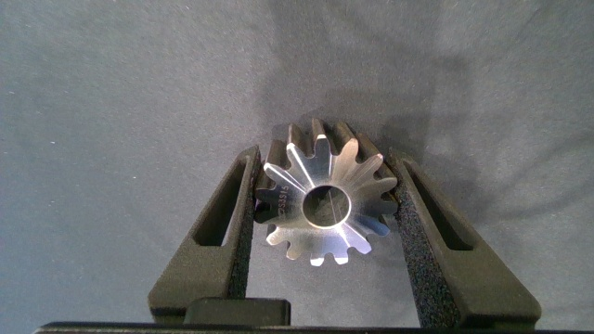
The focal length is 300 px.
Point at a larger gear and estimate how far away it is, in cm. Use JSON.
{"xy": [327, 204], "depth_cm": 11.1}
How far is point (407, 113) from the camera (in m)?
0.12
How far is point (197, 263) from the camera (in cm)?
7.1
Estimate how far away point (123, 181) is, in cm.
15.3
